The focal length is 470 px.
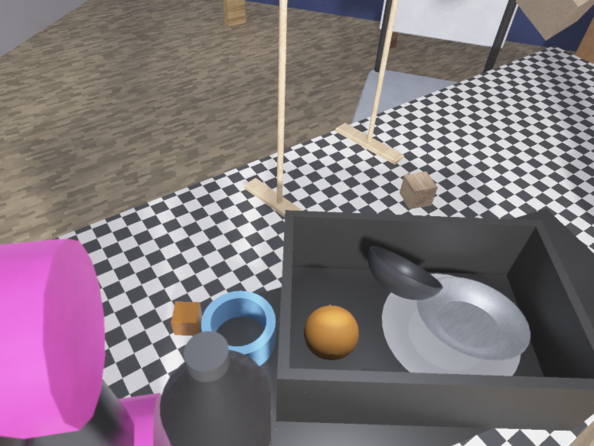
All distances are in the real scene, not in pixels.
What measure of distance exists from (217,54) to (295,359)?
2.455 m

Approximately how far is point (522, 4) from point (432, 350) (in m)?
0.615

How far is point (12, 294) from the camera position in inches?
7.54

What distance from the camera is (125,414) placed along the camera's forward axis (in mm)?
363

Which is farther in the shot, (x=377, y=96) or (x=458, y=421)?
(x=377, y=96)

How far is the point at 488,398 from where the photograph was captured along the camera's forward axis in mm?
531

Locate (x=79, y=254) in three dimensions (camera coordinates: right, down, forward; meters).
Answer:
(-0.114, 0.017, 0.244)

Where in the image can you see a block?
[418,190]

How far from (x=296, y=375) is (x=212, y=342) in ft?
0.700

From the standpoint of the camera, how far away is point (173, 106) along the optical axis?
2.351m

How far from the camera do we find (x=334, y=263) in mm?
750

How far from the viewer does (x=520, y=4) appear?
81.9cm

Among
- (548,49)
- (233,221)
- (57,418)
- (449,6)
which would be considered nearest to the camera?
(57,418)

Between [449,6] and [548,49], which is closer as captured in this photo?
[548,49]

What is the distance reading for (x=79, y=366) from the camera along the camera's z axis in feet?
0.745

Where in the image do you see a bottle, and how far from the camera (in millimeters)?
(217, 401), 327 millimeters

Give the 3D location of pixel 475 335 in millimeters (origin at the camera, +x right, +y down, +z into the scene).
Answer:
(251, 158, 653)

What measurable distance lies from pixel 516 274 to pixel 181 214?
57.1 centimetres

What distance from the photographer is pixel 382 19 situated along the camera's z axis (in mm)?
1622
